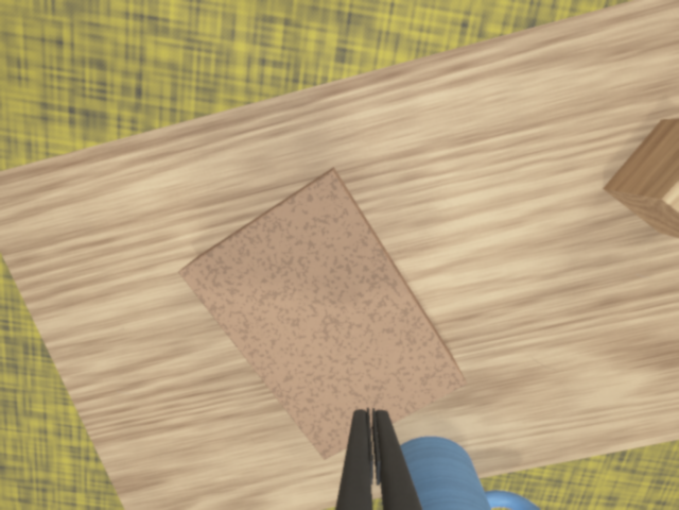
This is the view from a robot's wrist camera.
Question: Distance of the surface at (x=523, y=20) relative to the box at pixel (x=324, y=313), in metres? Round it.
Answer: ~0.20m

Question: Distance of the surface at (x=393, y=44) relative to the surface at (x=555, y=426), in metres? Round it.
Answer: ~0.28m

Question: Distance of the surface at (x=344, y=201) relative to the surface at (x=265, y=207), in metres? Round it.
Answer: ~0.06m

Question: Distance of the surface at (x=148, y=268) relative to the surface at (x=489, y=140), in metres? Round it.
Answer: ~0.22m

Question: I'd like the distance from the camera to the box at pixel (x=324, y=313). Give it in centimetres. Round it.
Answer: ~23cm

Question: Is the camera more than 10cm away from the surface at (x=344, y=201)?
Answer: Yes

